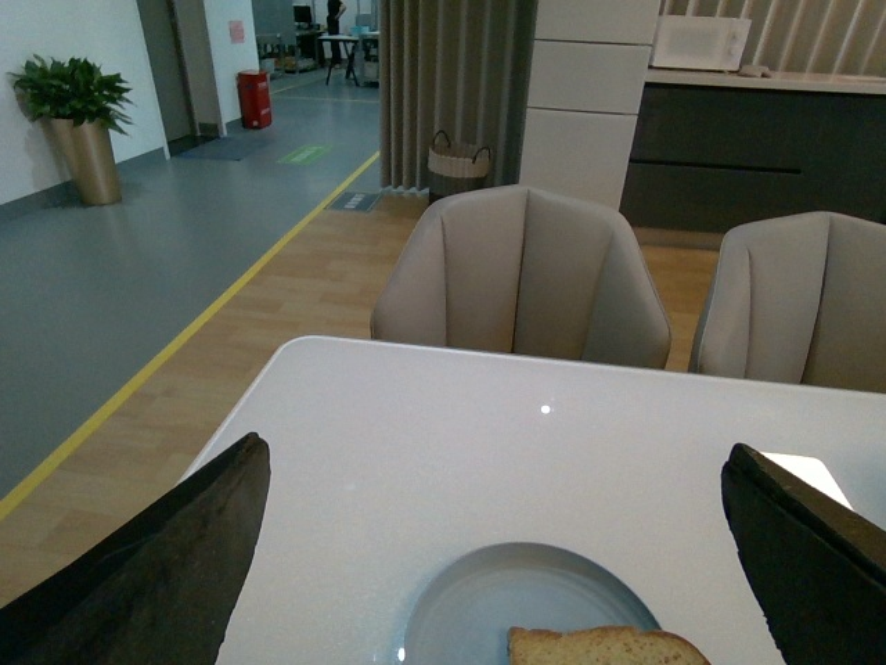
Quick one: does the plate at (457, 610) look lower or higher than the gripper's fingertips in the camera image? Lower
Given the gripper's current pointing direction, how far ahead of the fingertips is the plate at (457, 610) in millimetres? Approx. 200 mm
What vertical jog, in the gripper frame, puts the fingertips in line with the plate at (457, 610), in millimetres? Down 348 mm
